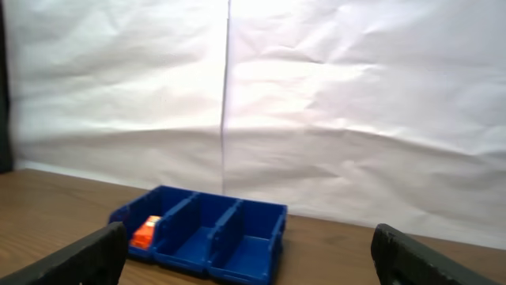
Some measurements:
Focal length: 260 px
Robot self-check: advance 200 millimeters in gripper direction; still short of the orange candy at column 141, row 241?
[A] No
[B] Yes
[B] Yes
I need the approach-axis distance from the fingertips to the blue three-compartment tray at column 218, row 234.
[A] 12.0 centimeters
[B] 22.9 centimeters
[B] 22.9 centimeters
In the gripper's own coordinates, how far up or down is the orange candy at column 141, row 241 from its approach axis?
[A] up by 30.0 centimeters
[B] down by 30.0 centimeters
[B] down by 30.0 centimeters
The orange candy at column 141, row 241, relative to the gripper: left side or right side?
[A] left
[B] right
[A] left
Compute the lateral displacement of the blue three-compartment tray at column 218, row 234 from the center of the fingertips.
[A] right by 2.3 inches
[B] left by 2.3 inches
[B] left by 2.3 inches
